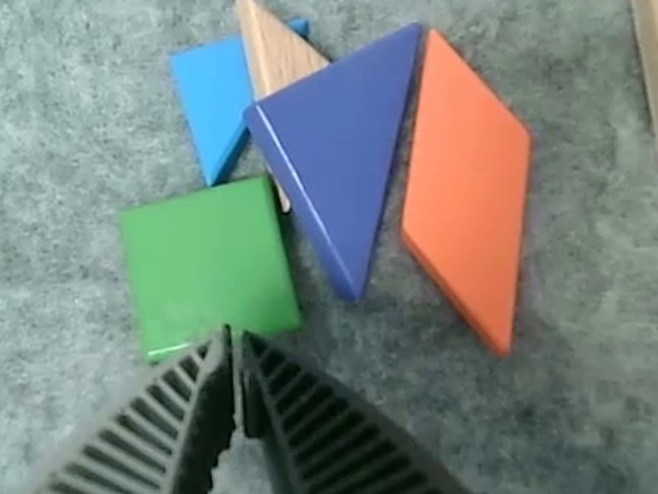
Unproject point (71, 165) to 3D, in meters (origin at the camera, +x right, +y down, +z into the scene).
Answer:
(-0.063, -0.020, 0.165)

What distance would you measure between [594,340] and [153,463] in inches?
3.83

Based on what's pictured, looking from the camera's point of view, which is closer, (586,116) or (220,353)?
(220,353)

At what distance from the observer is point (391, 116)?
150 mm

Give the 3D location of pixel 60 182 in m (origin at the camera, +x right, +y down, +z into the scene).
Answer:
(-0.065, -0.016, 0.164)

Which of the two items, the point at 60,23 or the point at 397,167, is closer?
the point at 397,167

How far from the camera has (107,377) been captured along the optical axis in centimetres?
15.1

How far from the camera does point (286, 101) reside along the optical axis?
0.468 feet

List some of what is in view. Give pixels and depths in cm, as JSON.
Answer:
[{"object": "plain wooden triangle", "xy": [274, 42], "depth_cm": 14.9}, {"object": "dark blue triangle", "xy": [340, 149], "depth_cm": 14.5}, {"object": "green square", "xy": [209, 263], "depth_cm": 14.0}, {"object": "orange parallelogram", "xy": [467, 185], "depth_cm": 14.6}, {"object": "light blue triangle", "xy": [209, 98], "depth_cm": 15.8}]

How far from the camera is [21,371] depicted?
153 mm

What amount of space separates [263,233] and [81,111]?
63 mm

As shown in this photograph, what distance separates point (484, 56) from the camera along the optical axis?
16.4cm

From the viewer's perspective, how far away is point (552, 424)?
0.469 feet

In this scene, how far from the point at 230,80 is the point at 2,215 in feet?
0.212

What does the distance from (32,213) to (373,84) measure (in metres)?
0.087

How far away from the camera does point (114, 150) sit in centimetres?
16.5

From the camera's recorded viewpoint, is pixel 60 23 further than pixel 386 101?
Yes

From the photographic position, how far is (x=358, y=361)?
14.9cm
